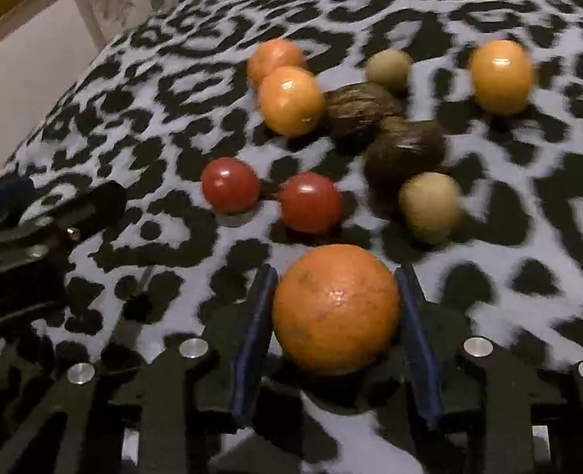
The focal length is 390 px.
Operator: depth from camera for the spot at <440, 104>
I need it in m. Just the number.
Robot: 0.196
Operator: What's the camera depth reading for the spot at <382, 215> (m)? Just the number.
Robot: 0.169
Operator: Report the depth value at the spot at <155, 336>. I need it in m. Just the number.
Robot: 0.165
